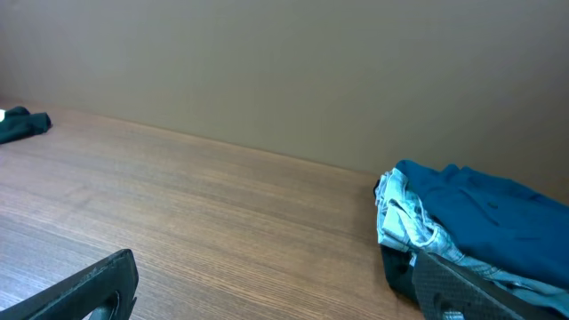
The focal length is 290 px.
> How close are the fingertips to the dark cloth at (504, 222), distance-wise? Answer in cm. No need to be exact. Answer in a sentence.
That's about 35 centimetres.
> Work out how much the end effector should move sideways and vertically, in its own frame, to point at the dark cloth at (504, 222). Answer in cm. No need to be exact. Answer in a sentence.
It's 26 centimetres right and 13 centimetres down.
